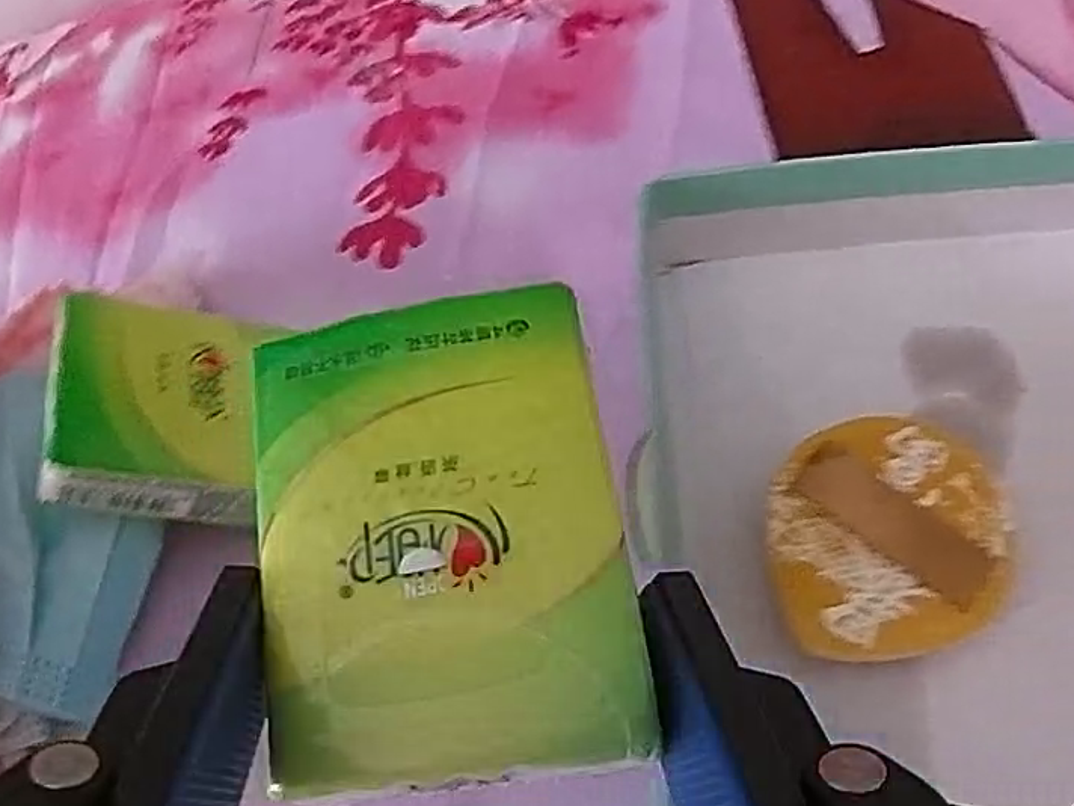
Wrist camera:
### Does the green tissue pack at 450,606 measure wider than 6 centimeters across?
No.

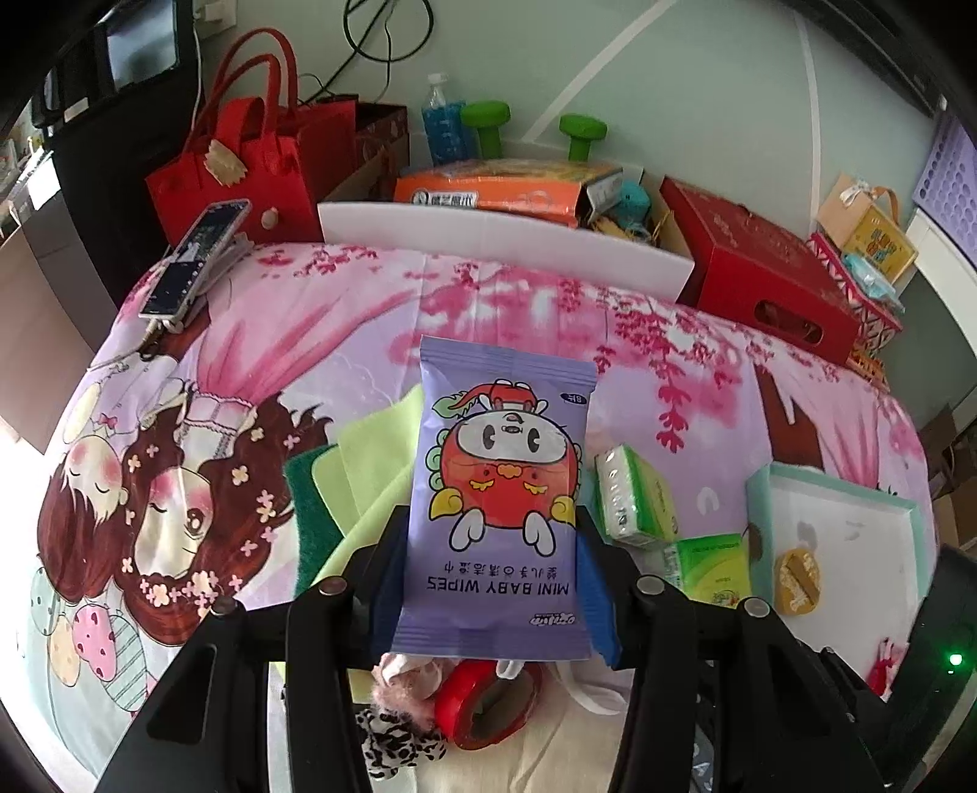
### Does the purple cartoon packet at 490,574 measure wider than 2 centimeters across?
Yes.

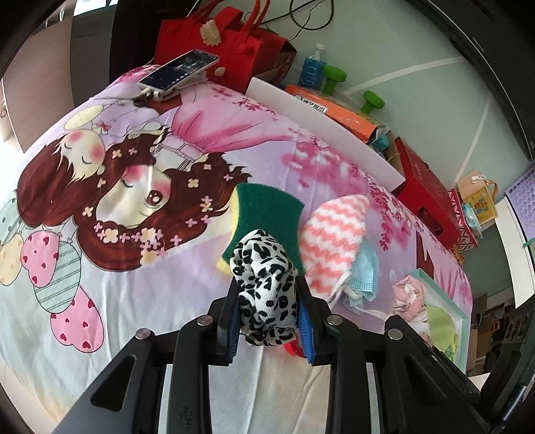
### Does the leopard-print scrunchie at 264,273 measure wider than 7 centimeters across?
No.

